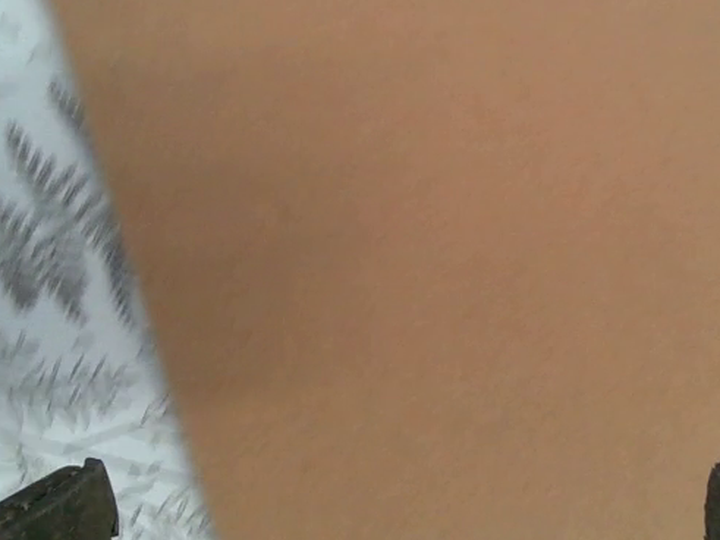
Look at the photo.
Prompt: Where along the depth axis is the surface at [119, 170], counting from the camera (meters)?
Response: Around 0.192 meters.

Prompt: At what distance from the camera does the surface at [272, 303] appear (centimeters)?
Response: 19.2 centimeters or so.

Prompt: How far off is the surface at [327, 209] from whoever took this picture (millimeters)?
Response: 202 millimeters.

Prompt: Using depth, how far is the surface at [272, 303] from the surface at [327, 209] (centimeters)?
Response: About 3.5 centimeters, straight-line.

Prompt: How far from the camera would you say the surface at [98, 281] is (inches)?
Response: 7.2 inches from the camera.

